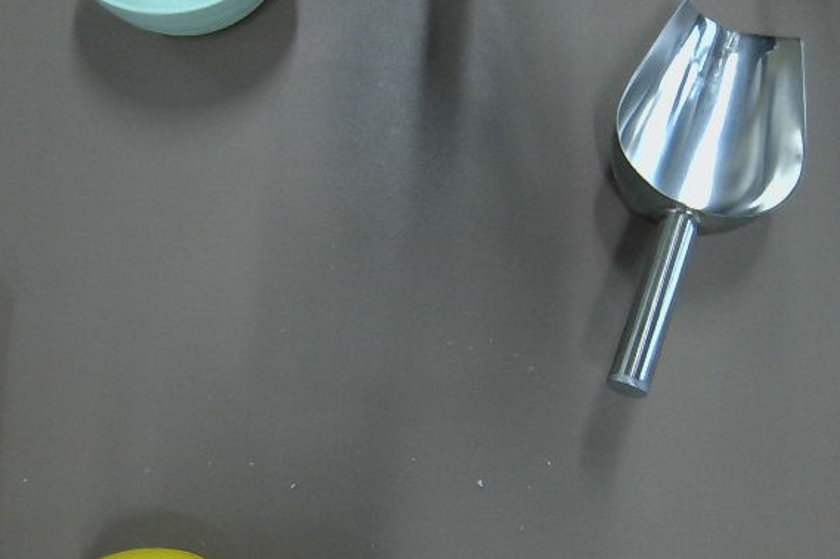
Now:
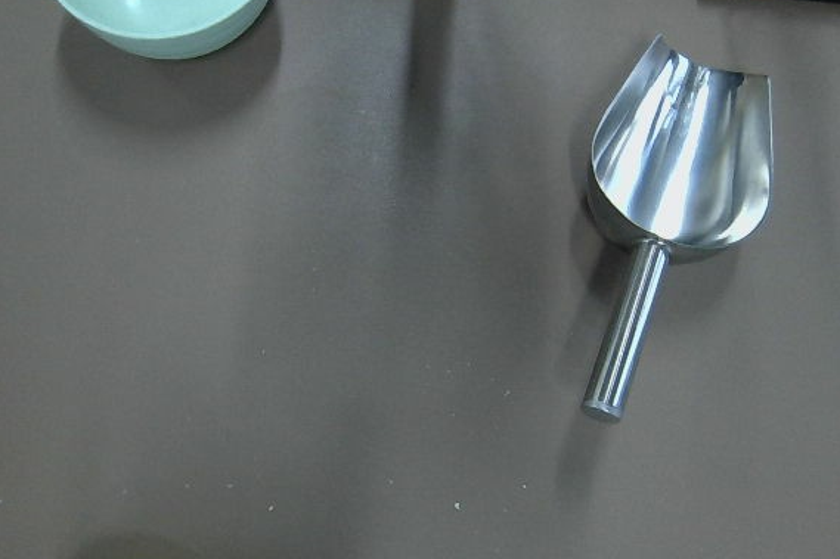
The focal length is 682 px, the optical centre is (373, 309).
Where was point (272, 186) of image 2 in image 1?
[289, 162]
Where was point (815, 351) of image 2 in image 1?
out of view
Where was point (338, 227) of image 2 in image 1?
[357, 203]
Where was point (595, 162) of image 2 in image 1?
[620, 132]
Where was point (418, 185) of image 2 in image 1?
[438, 158]
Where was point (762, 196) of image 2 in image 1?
[795, 163]
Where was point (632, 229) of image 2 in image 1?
[659, 198]
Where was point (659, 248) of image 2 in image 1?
[687, 218]
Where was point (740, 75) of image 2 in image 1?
[771, 40]
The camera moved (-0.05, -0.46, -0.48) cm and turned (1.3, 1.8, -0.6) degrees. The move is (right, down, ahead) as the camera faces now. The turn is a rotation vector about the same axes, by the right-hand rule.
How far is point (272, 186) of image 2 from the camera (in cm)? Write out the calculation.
In image 1: (289, 162)
Lens distortion: small
With the camera's turn undone = (289, 162) rotated by (-1.3, -1.8, 0.6) degrees = (269, 177)
Disparity in y = 177 - 186 = -9 px, too small to triangulate
Estimated depth ≈ 39.5 cm
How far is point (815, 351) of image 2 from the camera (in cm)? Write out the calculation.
In image 1: out of view, so can't triangulate
Estimated depth ≈ 37.5 cm
